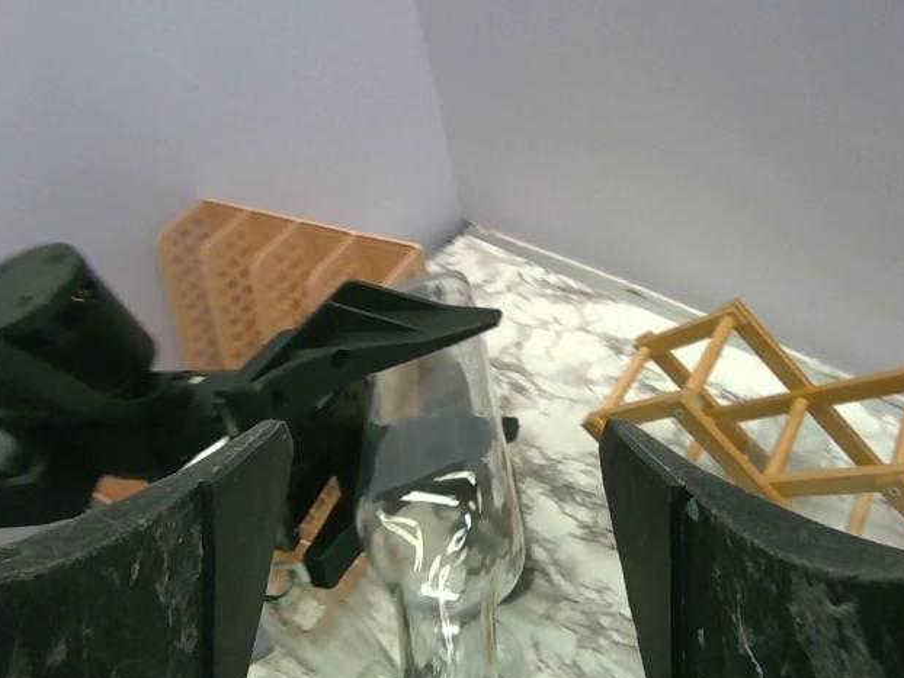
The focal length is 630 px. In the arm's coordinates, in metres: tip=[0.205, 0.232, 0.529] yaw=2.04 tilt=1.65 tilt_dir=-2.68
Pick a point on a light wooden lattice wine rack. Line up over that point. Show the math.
Light wooden lattice wine rack: pixel (891, 478)
Going straight down, the gripper lands: below the picture
Error right in the picture ≈ 0.252 m
Error up in the picture ≈ 0.143 m
Picture right, in the arm's axes = (cos(yaw), sin(yaw)) = (cos(2.04), sin(2.04)) = (-0.452, 0.892)
Picture up, in the arm's axes = (-sin(yaw), cos(yaw)) = (-0.892, -0.452)
Move = error right * picture right + error up * picture up = 0.252 * (-0.452, 0.892) + 0.143 * (-0.892, -0.452) = (-0.241, 0.160) m
Goal = tip + move = (0.205, 0.232) + (-0.241, 0.160) = (-0.036, 0.392) m
Length of the move = sqrt((-0.241)^2 + 0.160^2) = 0.289 m
Lined up before moving (within 0.02 m)? 0.289 >= 0.02, so no
